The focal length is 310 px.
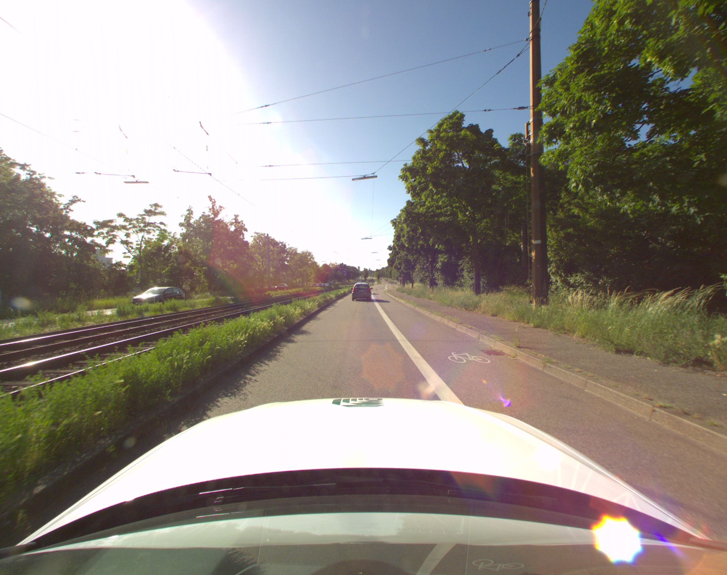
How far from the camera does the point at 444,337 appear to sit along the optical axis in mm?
8708

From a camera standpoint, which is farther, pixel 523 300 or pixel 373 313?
pixel 373 313

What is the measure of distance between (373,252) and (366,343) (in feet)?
204

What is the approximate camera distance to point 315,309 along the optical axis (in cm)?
1579

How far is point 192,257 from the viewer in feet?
100.0

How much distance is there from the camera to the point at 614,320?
671 cm

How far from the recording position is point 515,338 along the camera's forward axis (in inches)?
281

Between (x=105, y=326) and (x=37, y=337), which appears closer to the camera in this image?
(x=37, y=337)

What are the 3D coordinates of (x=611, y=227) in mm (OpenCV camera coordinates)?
(10413, -2479, 13284)

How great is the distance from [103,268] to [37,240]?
5151 mm

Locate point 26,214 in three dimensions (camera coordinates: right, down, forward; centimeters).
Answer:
(-2726, -576, 2379)

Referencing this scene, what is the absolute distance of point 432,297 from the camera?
2336cm

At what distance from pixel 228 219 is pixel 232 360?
3757cm

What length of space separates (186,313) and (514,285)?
2050 centimetres

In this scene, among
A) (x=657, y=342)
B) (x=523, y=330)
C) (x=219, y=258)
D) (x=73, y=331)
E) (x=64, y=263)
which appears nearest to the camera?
(x=657, y=342)

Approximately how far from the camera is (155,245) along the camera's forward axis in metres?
43.6

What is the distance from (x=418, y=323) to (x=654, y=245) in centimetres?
921

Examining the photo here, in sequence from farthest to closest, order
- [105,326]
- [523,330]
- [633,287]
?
[633,287], [105,326], [523,330]

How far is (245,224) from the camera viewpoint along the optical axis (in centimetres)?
3684

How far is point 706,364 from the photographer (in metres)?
5.00

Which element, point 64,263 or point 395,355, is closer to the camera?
point 395,355

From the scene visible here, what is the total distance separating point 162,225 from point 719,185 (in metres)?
50.0

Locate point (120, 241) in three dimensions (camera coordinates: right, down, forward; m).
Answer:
(-32.78, -6.11, 40.16)
